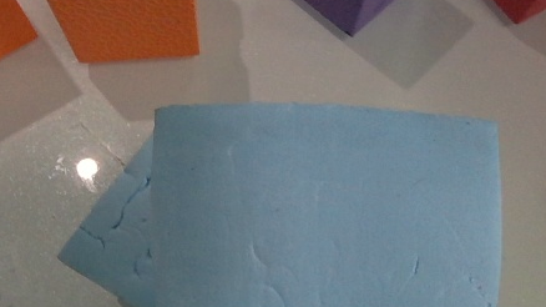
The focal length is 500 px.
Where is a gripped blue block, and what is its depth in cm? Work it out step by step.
Position in the image: (328, 235)
Edge pixels: (156, 302), (496, 302)
Apparent size = 496 - 156 = 340 px
Actual size ~ 4.8 cm
Distance from the camera = focal length * actual size / apparent size = 500 * 4.8 / 340 = 7.1 cm
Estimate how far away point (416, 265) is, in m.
0.071
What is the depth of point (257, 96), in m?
0.238
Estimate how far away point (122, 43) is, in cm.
22.7
